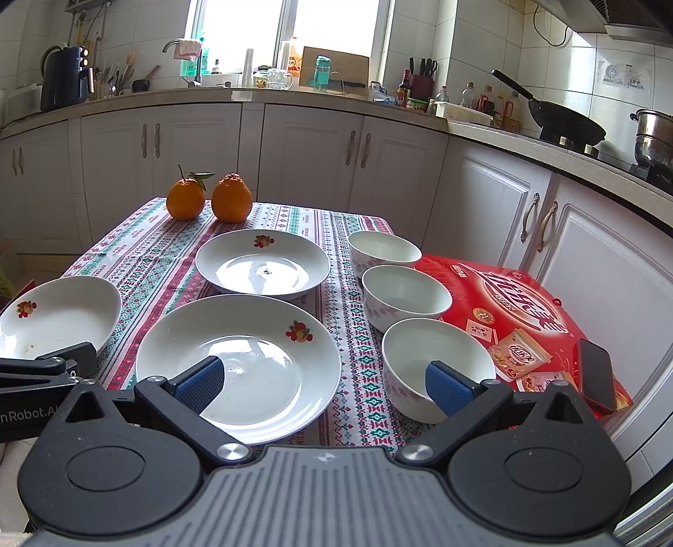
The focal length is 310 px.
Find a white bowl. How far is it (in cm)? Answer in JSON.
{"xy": [398, 293], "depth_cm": 40.0}
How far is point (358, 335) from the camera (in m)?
0.356
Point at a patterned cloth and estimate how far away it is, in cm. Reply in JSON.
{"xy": [148, 255], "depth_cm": 43.1}
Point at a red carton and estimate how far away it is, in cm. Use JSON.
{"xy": [524, 327], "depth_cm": 43.9}
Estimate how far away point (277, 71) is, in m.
1.056
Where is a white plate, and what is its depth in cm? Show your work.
Location: (267, 263)
Endpoints: (196, 254), (329, 271)
Size in pixels = sqrt((329 - 196)**2 + (271 - 254)**2) = 134 px
Real size ~ 18.3 cm
Distance from the camera = focal length * real size / size in pixels = 310 * 18.3 / 134 = 42.3 cm
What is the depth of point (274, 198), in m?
1.229
